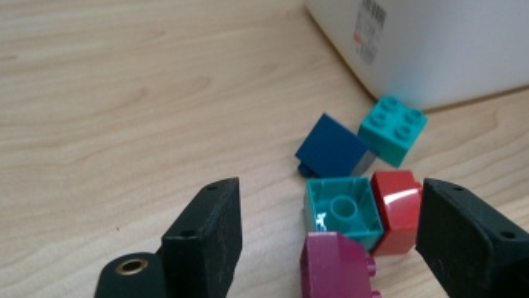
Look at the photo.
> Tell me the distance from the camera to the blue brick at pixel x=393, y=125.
~196 mm
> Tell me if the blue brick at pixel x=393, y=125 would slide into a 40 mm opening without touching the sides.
yes
